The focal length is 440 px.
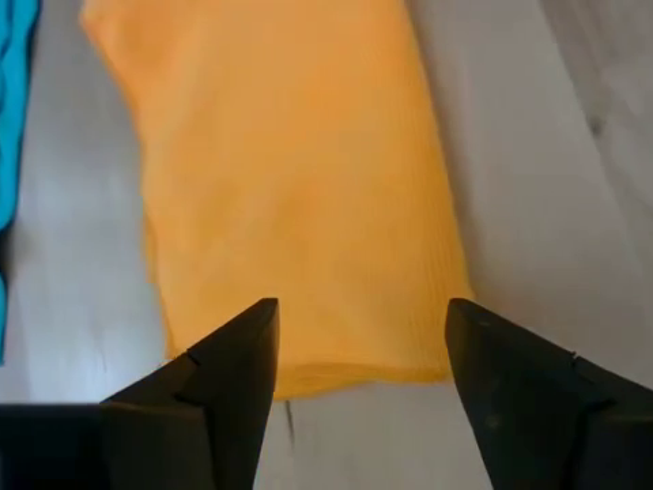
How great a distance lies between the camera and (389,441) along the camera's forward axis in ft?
0.55

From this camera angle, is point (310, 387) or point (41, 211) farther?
point (41, 211)

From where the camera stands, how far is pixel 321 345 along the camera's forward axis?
6.74 inches

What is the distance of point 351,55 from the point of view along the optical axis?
0.543 feet

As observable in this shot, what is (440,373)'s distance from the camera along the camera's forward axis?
0.15 m

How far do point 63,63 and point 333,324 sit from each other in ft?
0.91

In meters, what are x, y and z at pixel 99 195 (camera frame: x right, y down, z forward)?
(-0.142, -0.031, 0.274)

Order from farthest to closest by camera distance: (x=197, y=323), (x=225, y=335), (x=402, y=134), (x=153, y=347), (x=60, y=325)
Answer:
(x=60, y=325)
(x=153, y=347)
(x=197, y=323)
(x=402, y=134)
(x=225, y=335)

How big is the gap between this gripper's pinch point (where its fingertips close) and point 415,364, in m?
0.05

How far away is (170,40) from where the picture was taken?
0.712 ft

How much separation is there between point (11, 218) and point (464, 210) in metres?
0.35

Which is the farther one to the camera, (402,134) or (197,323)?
(197,323)

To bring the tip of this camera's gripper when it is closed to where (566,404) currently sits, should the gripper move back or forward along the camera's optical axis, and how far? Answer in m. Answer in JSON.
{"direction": "back", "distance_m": 0.046}

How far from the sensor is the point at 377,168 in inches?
6.35

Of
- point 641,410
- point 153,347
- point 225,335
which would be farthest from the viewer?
point 153,347

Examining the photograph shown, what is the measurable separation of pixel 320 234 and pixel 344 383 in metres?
0.06

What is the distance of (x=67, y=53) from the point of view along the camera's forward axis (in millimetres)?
299

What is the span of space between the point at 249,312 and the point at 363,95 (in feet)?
0.33

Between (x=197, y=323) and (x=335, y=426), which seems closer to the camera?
(x=335, y=426)

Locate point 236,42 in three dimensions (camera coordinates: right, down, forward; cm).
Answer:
(-4.0, -8.9, 19.5)

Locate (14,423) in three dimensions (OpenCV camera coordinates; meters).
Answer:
(-0.024, 0.014, 0.034)

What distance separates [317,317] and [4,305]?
0.997 ft

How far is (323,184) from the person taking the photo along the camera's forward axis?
17.2cm

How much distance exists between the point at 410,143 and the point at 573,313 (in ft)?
0.25

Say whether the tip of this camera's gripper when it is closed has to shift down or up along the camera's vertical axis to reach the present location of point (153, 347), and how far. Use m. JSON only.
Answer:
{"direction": "down", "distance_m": 0.037}

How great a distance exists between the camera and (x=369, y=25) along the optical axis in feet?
0.53

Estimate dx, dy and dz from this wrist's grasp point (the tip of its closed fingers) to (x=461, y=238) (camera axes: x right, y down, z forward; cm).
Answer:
(3.8, -2.2, 4.4)
